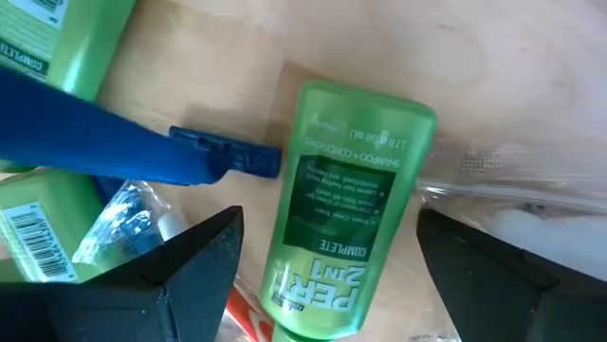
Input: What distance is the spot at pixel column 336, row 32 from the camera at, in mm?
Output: 88 mm
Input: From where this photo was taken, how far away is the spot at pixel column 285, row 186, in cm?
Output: 9.1 cm
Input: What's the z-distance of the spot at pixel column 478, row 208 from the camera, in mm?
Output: 98 mm
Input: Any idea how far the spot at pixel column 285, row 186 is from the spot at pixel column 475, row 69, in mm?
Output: 63 mm
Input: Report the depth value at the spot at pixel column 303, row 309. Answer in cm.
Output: 9.5 cm
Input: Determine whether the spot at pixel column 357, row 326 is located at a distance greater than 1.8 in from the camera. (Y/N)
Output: Y
